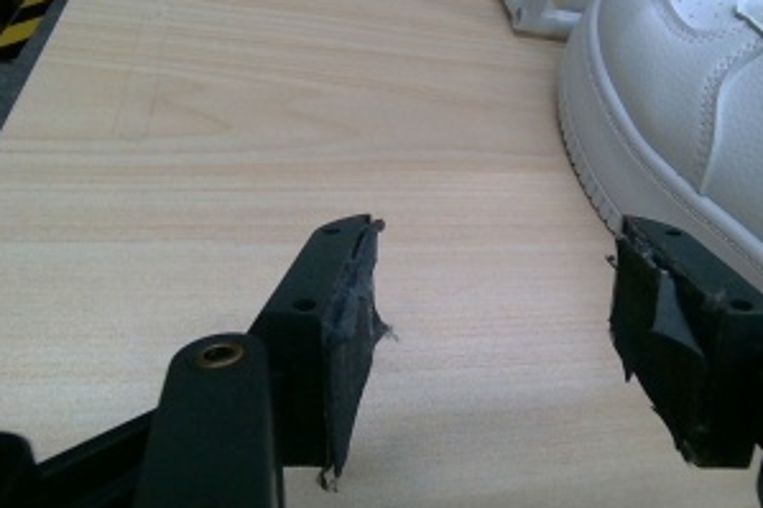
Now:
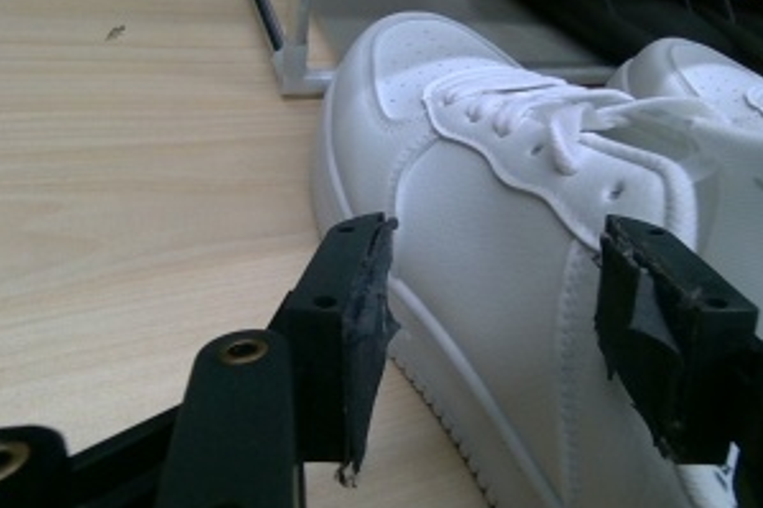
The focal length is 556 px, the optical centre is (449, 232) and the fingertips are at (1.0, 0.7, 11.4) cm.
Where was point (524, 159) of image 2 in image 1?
out of view
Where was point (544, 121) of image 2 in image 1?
out of view
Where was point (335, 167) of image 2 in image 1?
[611, 84]
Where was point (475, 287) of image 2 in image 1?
out of view
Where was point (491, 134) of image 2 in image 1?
out of view
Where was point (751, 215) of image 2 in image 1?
out of view
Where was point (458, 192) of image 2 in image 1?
out of view
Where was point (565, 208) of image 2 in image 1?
out of view
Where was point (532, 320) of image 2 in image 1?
out of view
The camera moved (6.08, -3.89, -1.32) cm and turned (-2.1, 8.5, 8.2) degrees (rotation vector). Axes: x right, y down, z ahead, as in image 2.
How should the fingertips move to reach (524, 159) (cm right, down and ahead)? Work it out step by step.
Same point in image 1: out of view, so can't triangulate
Depth ≈ 14.6 cm
Right of the camera = (x - centre x) × depth / focal length = (524 - 449) × 14.6 / 556 = 2.0 cm
Down from the camera = (y - centre y) × depth / focal length = (159 - 232) × 14.6 / 556 = -1.9 cm
From the fingertips = (right, down, depth) - fingertips = (2.0, -1.9, 14.6) - (1.0, 0.7, 11.4) = (1.0, -2.6, 3.2) cm
Is that point where the fingertips would close? no
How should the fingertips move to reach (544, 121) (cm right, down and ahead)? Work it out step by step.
Same point in image 1: out of view, so can't triangulate
Depth ≈ 15.1 cm
Right of the camera = (x - centre x) × depth / focal length = (544 - 449) × 15.1 / 556 = 2.6 cm
Down from the camera = (y - centre y) × depth / focal length = (121 - 232) × 15.1 / 556 = -3.0 cm
From the fingertips = (right, down, depth) - fingertips = (2.6, -3.0, 15.1) - (1.0, 0.7, 11.4) = (1.6, -3.7, 3.7) cm
Is that point where the fingertips would close? no
